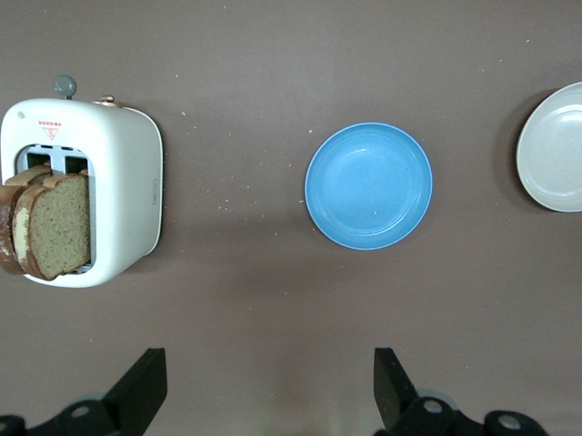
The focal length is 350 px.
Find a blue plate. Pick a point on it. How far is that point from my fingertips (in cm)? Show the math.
Where the fingertips would meet: pixel (271, 354), depth: about 16.4 cm
Blue plate: pixel (368, 181), depth: about 56.1 cm
Ahead = object depth - fingertip depth = 56.1 - 16.4 = 39.7 cm
Right of the fingertips: about 12.9 cm
Down from the fingertips: about -12.7 cm
Total distance = sqrt(ahead^2 + right^2 + down^2) = sqrt(39.7^2 + 12.9^2 + (-12.7)^2) = 43.6 cm
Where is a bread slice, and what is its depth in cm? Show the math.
Pixel: (51, 233)
Edges: (51, 177), (51, 279)
Apparent size = 279 - 177 = 102 px
True size: about 10.8 cm
Depth = focal length * true size / apparent size = 350 * 10.8 / 102 = 37.1 cm
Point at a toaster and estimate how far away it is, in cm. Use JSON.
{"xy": [110, 140], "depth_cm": 39.7}
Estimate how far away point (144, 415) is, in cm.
12.8
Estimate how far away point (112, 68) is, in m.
0.521
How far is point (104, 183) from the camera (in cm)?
40.1
